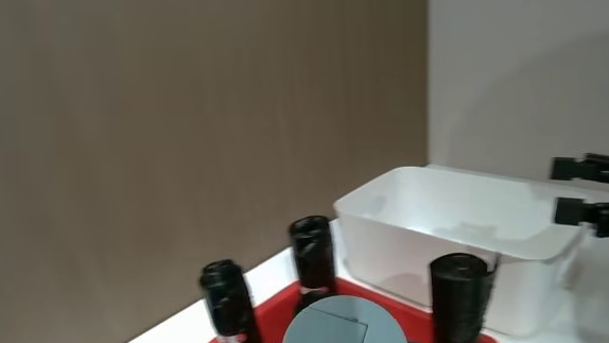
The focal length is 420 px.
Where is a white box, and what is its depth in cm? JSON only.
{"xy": [414, 215], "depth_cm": 72.8}
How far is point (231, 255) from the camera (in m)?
0.665
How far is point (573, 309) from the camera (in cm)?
51.1
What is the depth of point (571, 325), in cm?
48.7
